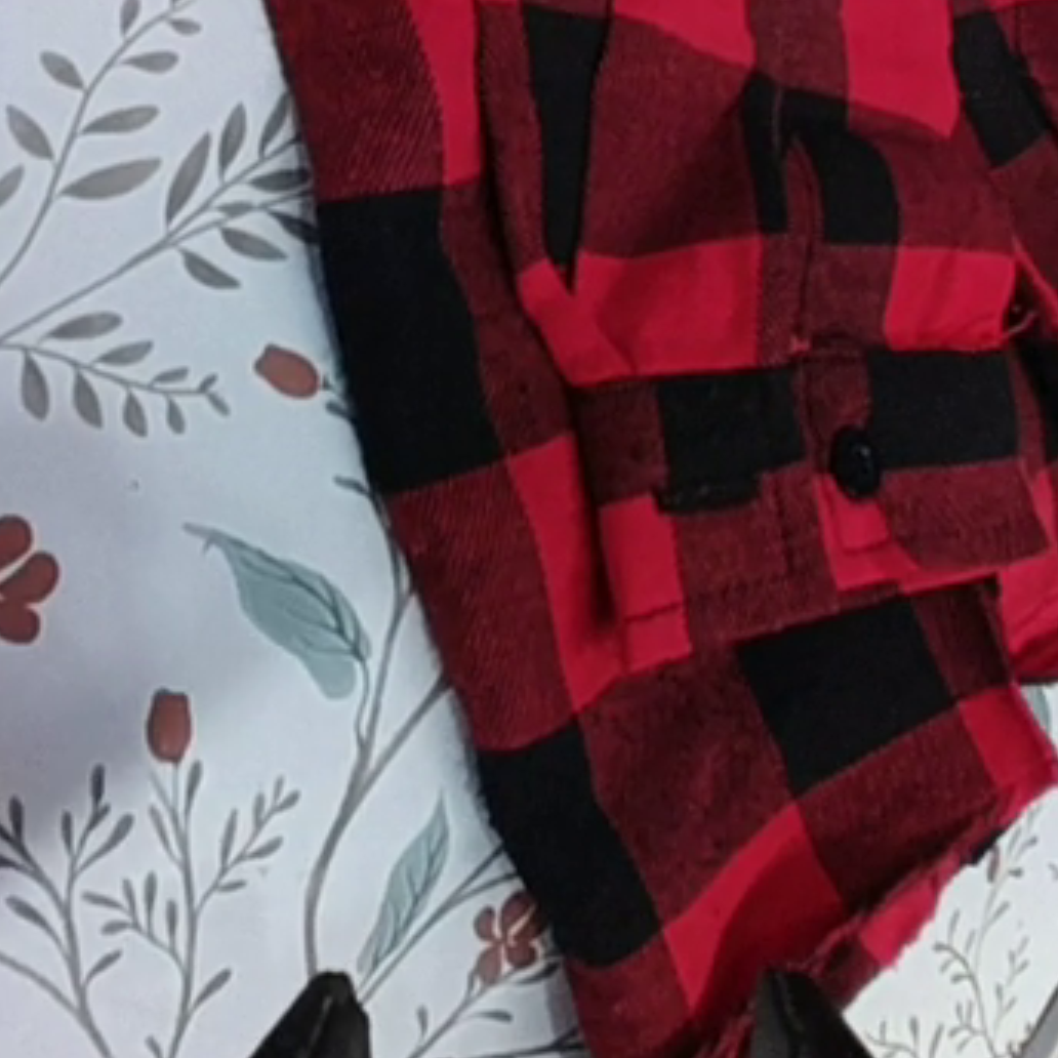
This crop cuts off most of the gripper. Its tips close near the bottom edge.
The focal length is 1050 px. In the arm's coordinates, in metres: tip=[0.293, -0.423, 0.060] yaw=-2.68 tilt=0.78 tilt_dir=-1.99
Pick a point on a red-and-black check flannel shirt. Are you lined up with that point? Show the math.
Red-and-black check flannel shirt: pixel (745, 222)
Going straight down, the gripper lands at: (318, 861)
Error right in the image ≈ 0.060 m
Error up in the image ≈ 0.093 m
Image right, in the arm's axes = (cos(yaw), sin(yaw)) = (cos(-2.68), sin(-2.68)) = (-0.895, -0.445)
Image up, in the arm's axes = (-sin(yaw), cos(yaw)) = (0.445, -0.895)
Move = error right × image right + error up × image up = 0.060 × (-0.895, -0.445) + 0.093 × (0.445, -0.895) = (-0.012, -0.110) m
Target = tip + move = (0.293, -0.423) + (-0.012, -0.110) = (0.281, -0.533) m
Distance to move = √((-0.012)² + (-0.110)²) = 0.111 m
Lined up (within 0.02 m)? 0.111 ≥ 0.02, so no
